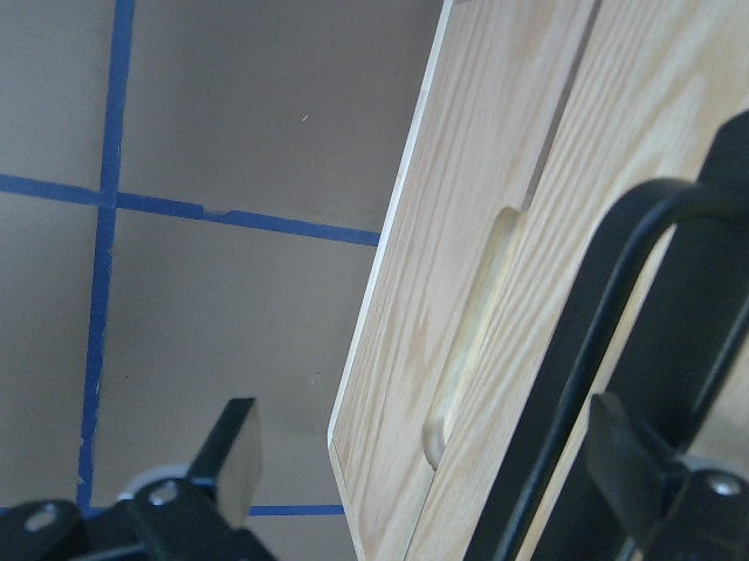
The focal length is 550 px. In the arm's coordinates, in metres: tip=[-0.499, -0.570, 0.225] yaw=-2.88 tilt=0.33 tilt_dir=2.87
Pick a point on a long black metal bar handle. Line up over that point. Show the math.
Long black metal bar handle: pixel (661, 203)
Going straight down, the gripper lands at: (313, 220)
Error right in the picture ~ 0.043 m
Error up in the picture ~ 0.065 m
Picture right, in the arm's axes = (cos(yaw), sin(yaw)) = (cos(-2.88), sin(-2.88)) = (-0.966, -0.259)
Picture up, in the arm's axes = (-sin(yaw), cos(yaw)) = (0.259, -0.966)
Move = error right * picture right + error up * picture up = 0.043 * (-0.966, -0.259) + 0.065 * (0.259, -0.966) = (-0.025, -0.074) m
Target = tip + move = (-0.499, -0.570) + (-0.025, -0.074) = (-0.524, -0.644) m
Distance to move = sqrt((-0.025)**2 + (-0.074)**2) = 0.078 m
Lined up already (within 0.02 m)? 0.078 >= 0.02, so no
